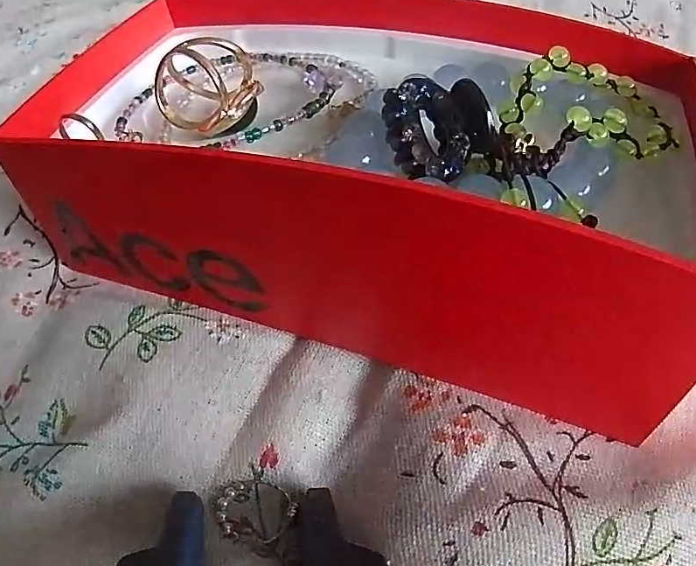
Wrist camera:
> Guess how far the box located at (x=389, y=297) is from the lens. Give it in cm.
11.1 centimeters.
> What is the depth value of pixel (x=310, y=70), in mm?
156 millimeters.
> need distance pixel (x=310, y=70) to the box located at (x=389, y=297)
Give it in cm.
8.4 centimeters.
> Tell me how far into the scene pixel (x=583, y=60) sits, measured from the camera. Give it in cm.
13.8 centimeters.
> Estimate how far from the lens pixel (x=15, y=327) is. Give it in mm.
143 millimeters.
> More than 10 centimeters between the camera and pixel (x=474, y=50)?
Yes.
